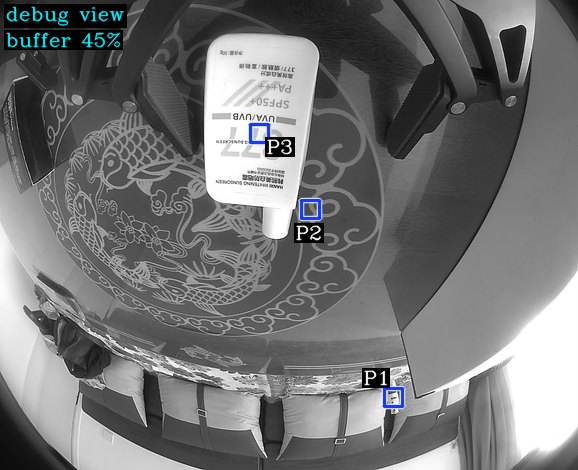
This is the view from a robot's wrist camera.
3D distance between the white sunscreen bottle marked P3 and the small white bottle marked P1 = 42 inches
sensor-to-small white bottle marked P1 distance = 26 inches
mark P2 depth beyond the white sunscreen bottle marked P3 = 2 inches
